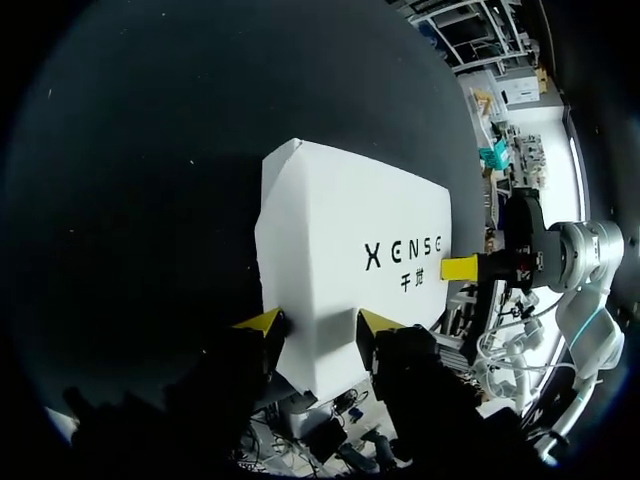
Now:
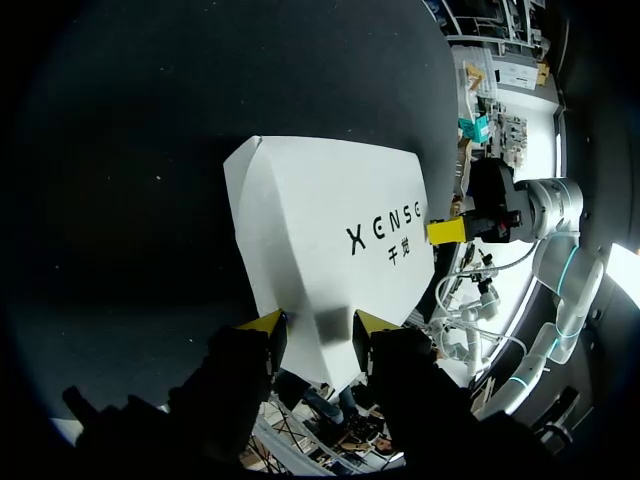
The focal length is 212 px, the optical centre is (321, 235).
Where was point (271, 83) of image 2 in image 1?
[303, 99]
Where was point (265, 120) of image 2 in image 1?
[302, 130]
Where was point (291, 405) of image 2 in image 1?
[323, 458]
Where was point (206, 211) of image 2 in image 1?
[242, 208]
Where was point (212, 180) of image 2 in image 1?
[250, 178]
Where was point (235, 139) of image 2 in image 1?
[273, 143]
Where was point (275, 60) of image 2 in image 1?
[304, 80]
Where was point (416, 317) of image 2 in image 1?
[459, 362]
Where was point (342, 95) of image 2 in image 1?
[368, 115]
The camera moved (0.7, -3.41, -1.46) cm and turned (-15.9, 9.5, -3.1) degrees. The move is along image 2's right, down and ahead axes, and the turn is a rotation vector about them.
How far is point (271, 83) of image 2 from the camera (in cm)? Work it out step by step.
In image 1: (303, 99)
Lens distortion: too large to triangulate
Depth ≈ 11.3 cm
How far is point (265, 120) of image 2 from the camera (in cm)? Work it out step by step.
In image 1: (302, 130)
Lens distortion: too large to triangulate
Depth ≈ 12.1 cm
